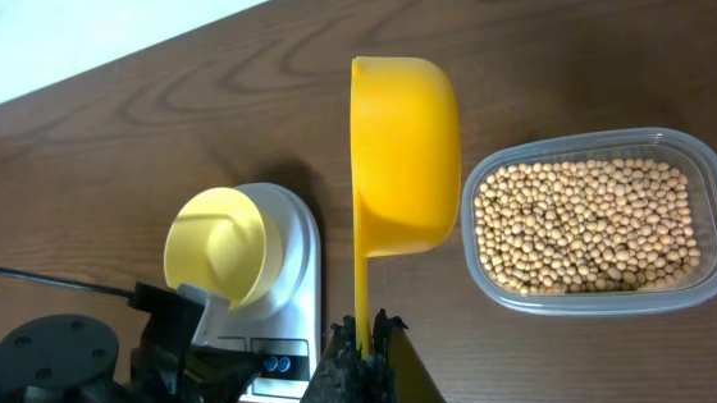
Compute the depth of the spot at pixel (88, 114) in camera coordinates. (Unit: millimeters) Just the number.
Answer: 649
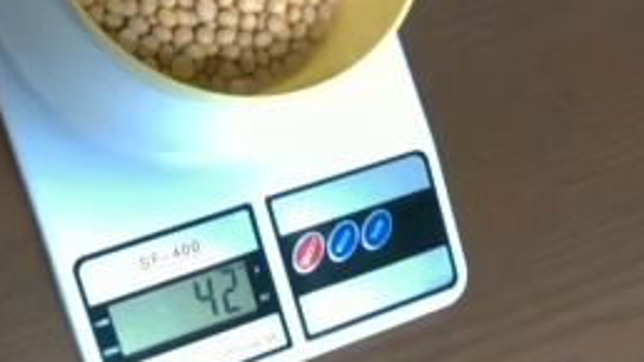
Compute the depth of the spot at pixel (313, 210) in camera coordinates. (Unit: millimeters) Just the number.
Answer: 303
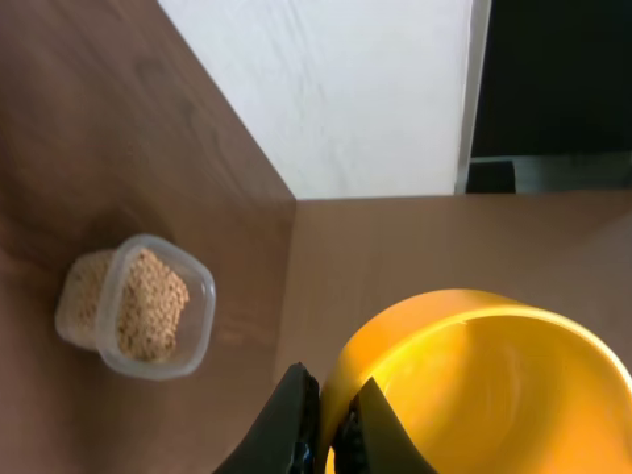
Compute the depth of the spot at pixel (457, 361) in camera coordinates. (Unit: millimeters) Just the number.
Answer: 127
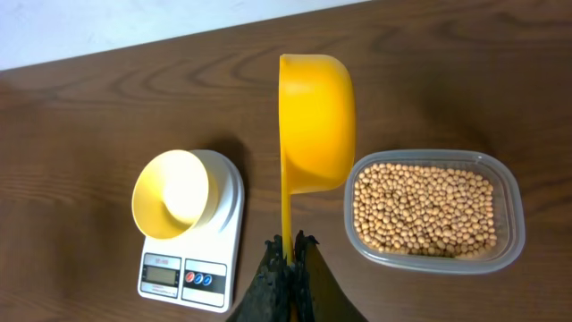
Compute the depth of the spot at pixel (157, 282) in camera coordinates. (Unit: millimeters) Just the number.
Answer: 416
